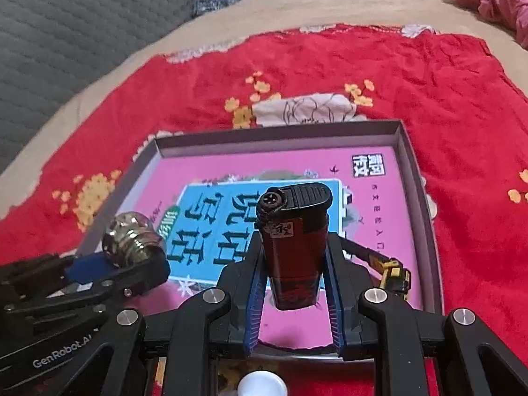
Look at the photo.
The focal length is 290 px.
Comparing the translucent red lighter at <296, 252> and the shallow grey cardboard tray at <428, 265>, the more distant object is the shallow grey cardboard tray.
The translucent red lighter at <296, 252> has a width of 0.9 in.
